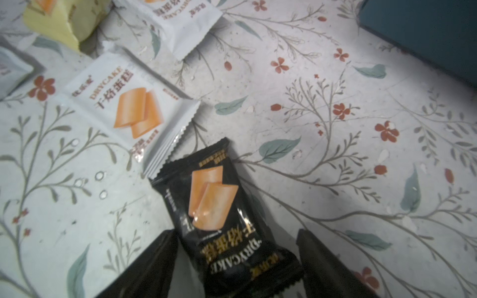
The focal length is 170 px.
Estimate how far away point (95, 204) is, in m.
0.104
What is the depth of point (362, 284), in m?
0.060
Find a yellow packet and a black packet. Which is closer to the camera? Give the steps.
Yellow packet: at (65, 20), depth: about 11.3 cm
Black packet: at (244, 266), depth: about 8.1 cm
Compare the depths: 8.1 < 11.3
Closer: black packet
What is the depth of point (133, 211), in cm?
10.4
